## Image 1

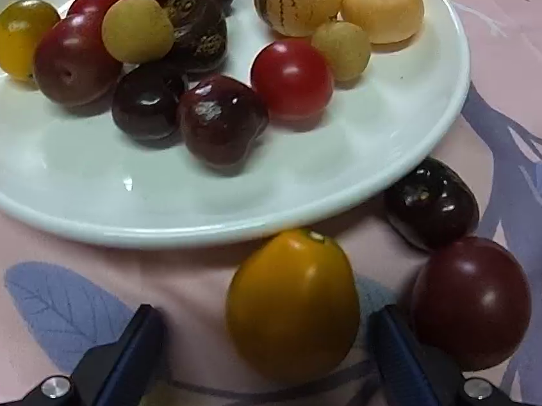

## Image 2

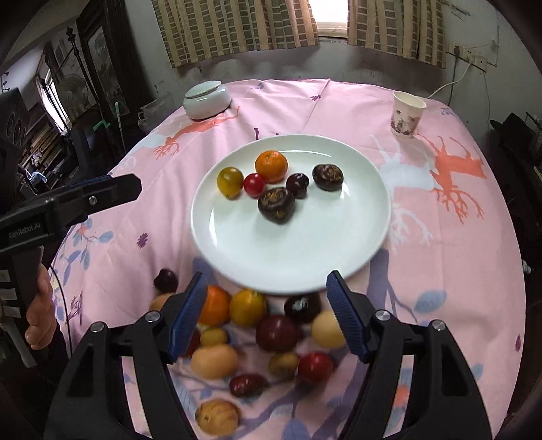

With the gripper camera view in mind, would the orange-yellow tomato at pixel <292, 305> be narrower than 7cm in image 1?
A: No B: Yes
B
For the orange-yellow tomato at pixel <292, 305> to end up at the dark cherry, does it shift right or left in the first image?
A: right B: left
A
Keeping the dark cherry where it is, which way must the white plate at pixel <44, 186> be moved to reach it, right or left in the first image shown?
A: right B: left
A
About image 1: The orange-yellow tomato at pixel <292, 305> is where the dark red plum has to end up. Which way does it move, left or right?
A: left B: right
A
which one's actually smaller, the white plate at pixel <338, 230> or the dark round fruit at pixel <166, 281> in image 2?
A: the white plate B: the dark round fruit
B
